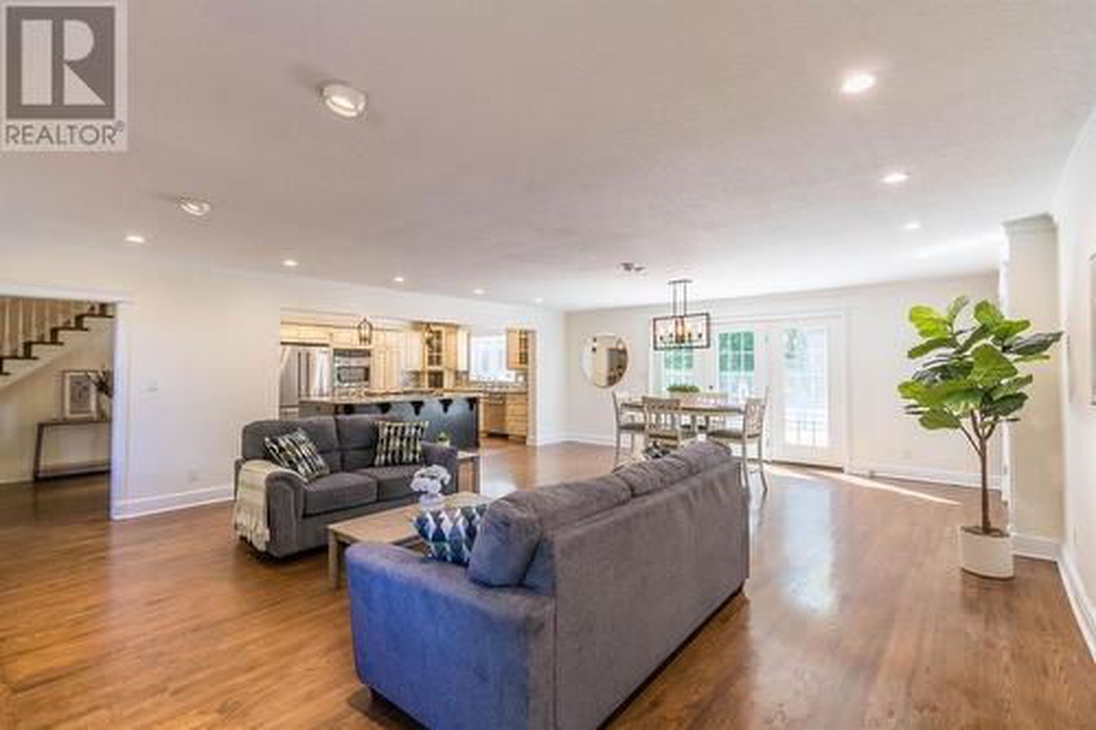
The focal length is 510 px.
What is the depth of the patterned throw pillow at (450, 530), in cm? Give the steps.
Endpoints: (413, 523), (480, 523)
Real size ≈ 25.0 cm
Apparent size = 480 - 413 = 67 px
Distance = focal length * real size / apparent size = 510 * 25.0 / 67 = 190.3 cm
